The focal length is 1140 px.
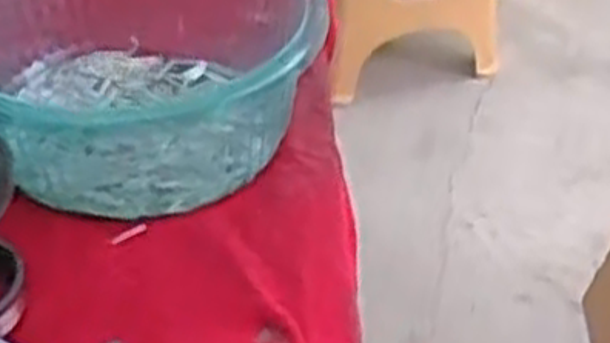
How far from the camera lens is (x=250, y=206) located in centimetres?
61.9

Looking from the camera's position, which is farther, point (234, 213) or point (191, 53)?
point (191, 53)

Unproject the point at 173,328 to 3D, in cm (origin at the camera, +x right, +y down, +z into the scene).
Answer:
(-6.3, 7.5, 55.4)

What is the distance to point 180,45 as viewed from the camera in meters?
0.765

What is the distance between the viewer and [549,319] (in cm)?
165.5

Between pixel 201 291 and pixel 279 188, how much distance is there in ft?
0.293

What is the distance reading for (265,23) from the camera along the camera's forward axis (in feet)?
2.550

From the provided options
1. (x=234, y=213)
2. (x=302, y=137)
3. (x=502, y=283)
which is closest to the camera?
(x=234, y=213)

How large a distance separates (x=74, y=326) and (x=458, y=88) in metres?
1.754

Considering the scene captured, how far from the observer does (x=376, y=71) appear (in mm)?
2223

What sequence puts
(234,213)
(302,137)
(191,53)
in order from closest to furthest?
(234,213) < (302,137) < (191,53)

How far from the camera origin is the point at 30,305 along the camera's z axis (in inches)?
22.88

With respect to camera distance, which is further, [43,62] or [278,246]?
[43,62]

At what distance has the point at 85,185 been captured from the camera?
0.637m

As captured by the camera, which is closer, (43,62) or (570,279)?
(43,62)

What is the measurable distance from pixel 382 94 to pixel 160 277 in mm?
1680

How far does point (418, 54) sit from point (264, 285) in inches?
65.69

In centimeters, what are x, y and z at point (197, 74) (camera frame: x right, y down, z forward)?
(-6.9, -6.3, 74.1)

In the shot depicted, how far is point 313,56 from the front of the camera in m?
0.691

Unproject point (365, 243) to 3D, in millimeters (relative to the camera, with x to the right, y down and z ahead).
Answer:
(100, 118, 1862)

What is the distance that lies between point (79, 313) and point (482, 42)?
5.453ft

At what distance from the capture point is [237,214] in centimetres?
61.2

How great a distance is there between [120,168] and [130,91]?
0.100 metres
